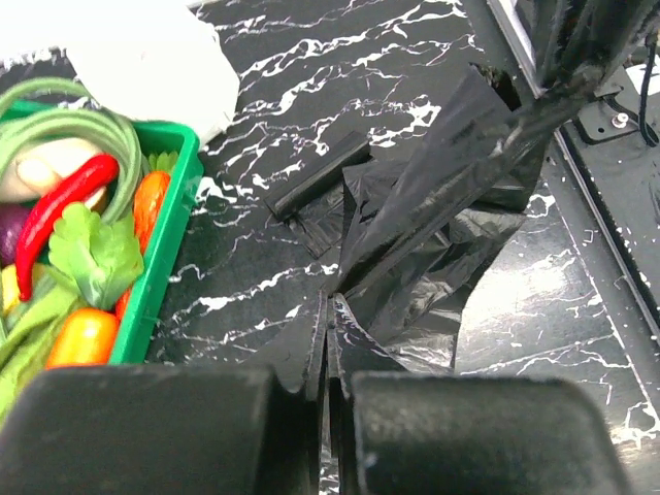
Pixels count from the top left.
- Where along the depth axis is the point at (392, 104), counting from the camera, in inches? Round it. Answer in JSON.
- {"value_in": 18}
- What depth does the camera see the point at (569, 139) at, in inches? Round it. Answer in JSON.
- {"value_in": 16}
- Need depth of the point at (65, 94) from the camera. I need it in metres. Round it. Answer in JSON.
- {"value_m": 0.49}
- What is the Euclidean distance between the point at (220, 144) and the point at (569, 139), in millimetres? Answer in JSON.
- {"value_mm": 377}
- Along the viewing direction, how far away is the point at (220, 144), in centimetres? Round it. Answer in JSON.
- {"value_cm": 45}
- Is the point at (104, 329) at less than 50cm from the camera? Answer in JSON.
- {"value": true}
